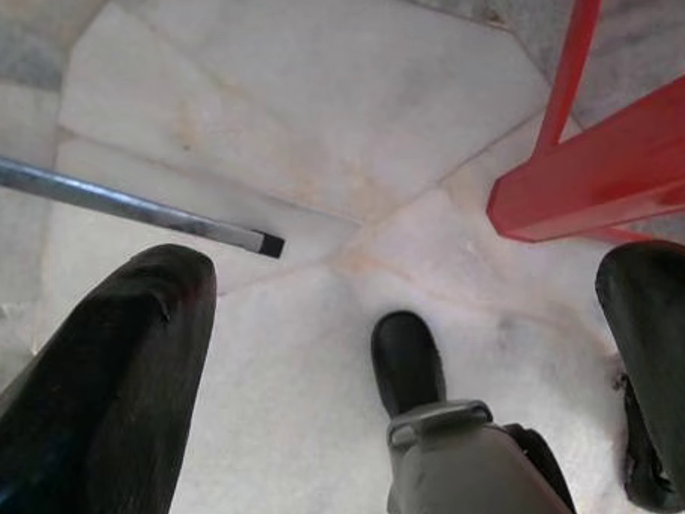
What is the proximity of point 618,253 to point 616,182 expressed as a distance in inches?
13.63

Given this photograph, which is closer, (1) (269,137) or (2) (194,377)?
(2) (194,377)

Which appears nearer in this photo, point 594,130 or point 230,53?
point 594,130

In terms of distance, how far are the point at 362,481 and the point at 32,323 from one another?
1.260 ft

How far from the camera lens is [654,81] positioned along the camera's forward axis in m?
0.65

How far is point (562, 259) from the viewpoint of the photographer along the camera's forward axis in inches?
25.62

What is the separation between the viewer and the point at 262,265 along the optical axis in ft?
2.16

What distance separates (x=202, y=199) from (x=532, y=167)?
0.34 m

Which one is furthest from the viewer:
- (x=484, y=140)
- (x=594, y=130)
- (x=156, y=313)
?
(x=484, y=140)

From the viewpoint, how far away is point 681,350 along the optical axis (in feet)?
0.26

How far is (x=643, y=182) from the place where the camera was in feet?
1.25

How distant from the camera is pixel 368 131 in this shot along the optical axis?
2.148 ft

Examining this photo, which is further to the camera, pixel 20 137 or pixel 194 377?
pixel 20 137

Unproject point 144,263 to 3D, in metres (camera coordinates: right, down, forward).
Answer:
(-0.028, 0.001, 0.089)

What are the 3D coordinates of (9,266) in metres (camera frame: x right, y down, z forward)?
(-0.349, 0.009, 0.660)

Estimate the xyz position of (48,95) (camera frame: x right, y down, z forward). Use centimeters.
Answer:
(-31.4, -17.4, 66.2)

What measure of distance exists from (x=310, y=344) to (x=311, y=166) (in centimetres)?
19.1

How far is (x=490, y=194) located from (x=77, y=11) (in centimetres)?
48.9

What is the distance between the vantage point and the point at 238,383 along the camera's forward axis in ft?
2.16

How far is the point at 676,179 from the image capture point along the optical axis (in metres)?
0.35

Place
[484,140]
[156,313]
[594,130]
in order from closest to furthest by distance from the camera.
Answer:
[156,313], [594,130], [484,140]

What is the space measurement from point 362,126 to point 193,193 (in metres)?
0.20

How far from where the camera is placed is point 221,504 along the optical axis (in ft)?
2.15
